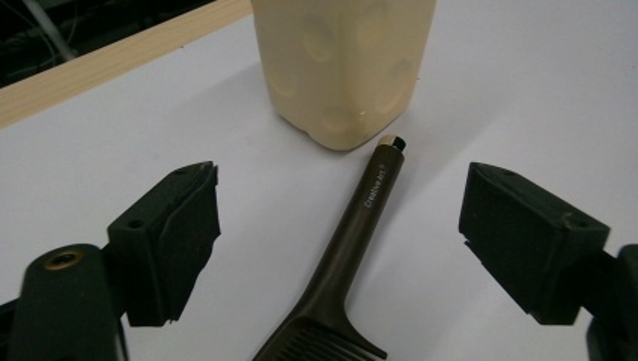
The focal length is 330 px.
The comb at (342, 254) sits 15.6 centimetres from the camera.
The spot at (330, 312) sits 14.3 centimetres from the camera.
The spot at (342, 214) sits 18.5 centimetres from the camera.
The spot at (227, 175) sits 20.4 centimetres from the camera.
The spot at (205, 236) sits 9.1 centimetres from the camera.
The spot at (289, 199) sits 19.2 centimetres from the camera.
